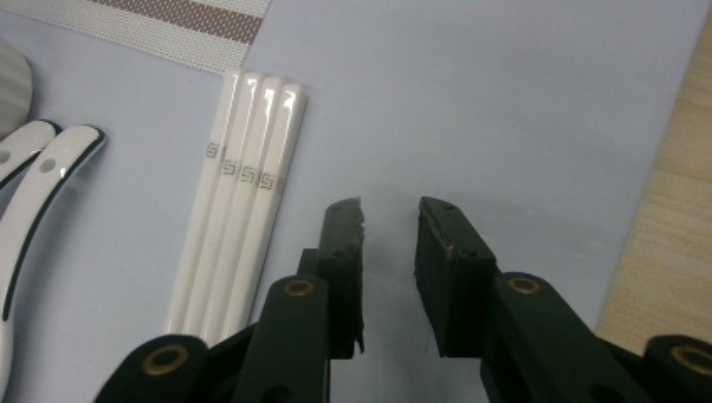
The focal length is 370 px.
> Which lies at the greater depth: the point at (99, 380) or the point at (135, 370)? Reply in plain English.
Of the pair the point at (99, 380) and the point at (135, 370), the one farther out is the point at (99, 380).
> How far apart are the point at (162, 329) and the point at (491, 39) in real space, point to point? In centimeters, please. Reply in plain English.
The actual distance between the point at (162, 329) and the point at (491, 39) is close to 14.7 centimeters.
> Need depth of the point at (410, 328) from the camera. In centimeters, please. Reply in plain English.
The point at (410, 328) appears at a camera distance of 10.8 centimeters.
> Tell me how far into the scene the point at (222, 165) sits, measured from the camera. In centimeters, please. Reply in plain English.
From the lens, the point at (222, 165) is about 12.2 centimeters away.
